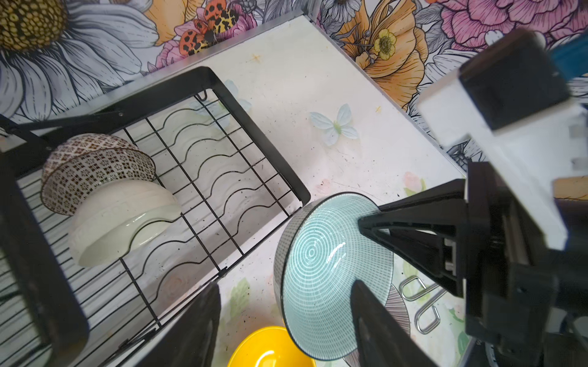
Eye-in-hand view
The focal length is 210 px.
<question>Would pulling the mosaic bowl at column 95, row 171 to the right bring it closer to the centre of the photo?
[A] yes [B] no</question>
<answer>[A]</answer>
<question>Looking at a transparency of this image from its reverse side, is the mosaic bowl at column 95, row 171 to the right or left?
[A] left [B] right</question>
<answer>[B]</answer>
